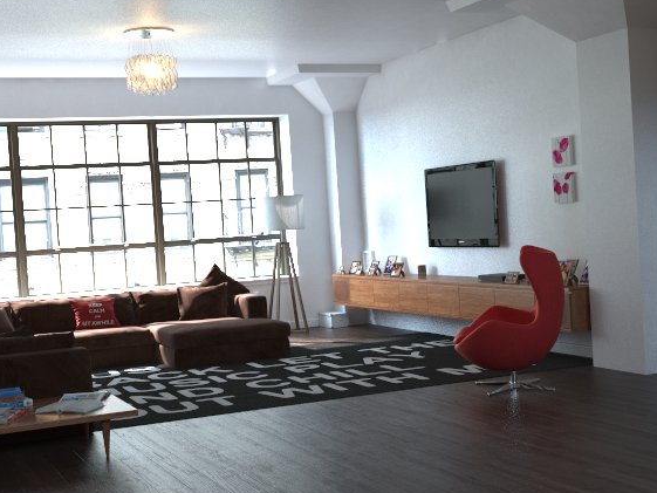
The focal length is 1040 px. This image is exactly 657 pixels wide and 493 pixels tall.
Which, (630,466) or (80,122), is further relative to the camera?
(80,122)

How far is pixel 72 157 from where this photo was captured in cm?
1172

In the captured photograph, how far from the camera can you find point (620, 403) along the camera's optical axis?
6602mm

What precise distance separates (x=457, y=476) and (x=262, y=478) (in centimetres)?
98

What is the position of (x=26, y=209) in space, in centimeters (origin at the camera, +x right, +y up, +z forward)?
(-334, 41, 1149)

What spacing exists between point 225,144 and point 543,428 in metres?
7.28

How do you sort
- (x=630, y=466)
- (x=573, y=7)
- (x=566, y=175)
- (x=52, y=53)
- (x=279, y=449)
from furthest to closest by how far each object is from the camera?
(x=52, y=53)
(x=566, y=175)
(x=573, y=7)
(x=279, y=449)
(x=630, y=466)

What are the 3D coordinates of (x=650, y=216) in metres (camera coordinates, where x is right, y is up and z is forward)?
(2.37, 0.22, 7.63)

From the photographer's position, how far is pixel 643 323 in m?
7.61

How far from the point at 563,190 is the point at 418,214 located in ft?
8.53

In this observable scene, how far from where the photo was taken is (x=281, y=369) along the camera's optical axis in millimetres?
9006

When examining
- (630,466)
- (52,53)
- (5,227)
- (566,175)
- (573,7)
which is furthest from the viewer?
(5,227)

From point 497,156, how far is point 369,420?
13.0 ft

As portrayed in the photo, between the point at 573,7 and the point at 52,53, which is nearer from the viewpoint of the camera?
the point at 573,7

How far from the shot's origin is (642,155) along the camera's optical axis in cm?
760

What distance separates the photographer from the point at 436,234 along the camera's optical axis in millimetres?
10708

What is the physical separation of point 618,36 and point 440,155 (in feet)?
10.6

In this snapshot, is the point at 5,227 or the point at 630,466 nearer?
the point at 630,466

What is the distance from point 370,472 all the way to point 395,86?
690 cm

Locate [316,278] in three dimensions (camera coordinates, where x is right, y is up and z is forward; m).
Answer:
(-0.14, -0.38, 12.54)

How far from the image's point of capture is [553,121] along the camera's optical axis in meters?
8.91

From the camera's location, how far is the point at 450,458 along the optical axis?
541 cm

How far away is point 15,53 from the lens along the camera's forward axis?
9.61 m
